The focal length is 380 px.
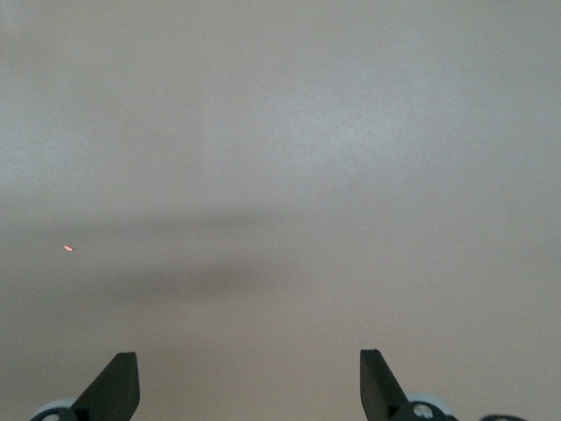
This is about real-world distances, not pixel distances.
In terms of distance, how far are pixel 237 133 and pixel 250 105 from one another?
0.148 feet

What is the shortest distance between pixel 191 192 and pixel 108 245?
162mm

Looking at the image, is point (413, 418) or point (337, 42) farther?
point (337, 42)

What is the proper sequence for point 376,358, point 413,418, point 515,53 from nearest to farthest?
1. point 413,418
2. point 376,358
3. point 515,53

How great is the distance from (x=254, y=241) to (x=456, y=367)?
0.40m

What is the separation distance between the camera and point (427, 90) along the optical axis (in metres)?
0.57

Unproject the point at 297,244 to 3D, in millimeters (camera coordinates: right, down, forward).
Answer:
(26, 54, 600)

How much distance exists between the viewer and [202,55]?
1.865 ft

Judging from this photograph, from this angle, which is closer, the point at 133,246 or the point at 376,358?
the point at 376,358

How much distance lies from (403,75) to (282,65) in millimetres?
181

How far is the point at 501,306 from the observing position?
23.94 inches

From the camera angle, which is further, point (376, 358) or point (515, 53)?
point (515, 53)

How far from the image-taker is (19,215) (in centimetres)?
59.8

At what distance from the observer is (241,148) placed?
58.4 centimetres

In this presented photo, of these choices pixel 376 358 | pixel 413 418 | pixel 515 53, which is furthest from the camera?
pixel 515 53

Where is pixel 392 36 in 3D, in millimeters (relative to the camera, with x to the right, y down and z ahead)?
(166, -256, 563)

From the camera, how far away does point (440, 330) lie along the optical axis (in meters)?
0.61

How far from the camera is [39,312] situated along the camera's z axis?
616mm

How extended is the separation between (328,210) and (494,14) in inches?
14.71

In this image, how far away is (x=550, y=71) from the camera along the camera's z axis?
0.57 meters

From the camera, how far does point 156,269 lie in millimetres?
607

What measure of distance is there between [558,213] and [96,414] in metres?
0.69

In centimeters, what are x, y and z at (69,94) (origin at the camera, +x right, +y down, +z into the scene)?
(-32.5, -17.9, 57.7)
